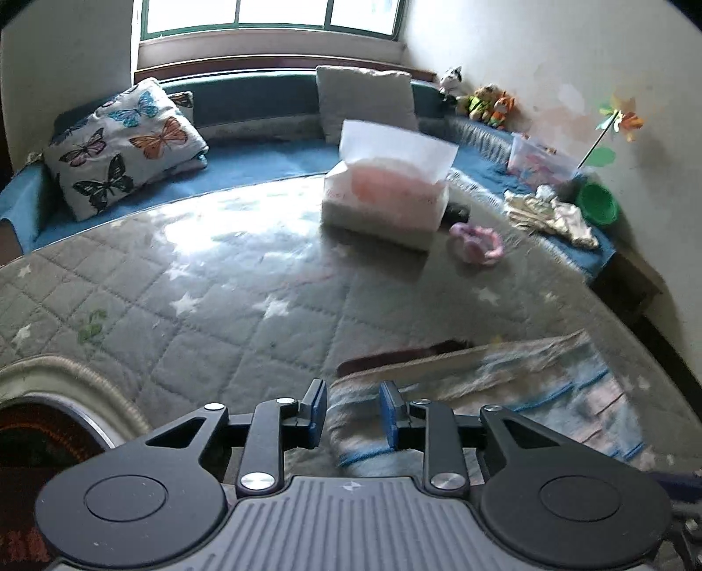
Along the camera's viewing axis, how much farther is the grey pillow at x=364, y=97 than the surface at x=481, y=401? No need to be exact. Don't use digits. Answer: one hundred thirty centimetres
depth from camera for the tissue box at x=386, y=193
No need to be exact. Don't use digits. Answer: thirty centimetres
What's the distance from my viewpoint to the pink scrunchie at x=476, y=242? No need to be exact. Don't use digits. Answer: thirty-two centimetres
What depth does the camera see the surface at x=562, y=211 at? No need to be exact. Don't use digits. Answer: one hundred seventeen centimetres
How do the butterfly pillow at x=123, y=145 and the surface at x=148, y=395 compare, which is closer to the camera? Answer: the surface at x=148, y=395
I need to know: is the surface at x=98, y=403 nearer the camera than the surface at x=220, y=81 is? Return a boolean. Answer: true
What distance separates the surface at x=411, y=81 from the camera? No need to be exact. Don't use digits. Answer: one hundred seventy centimetres
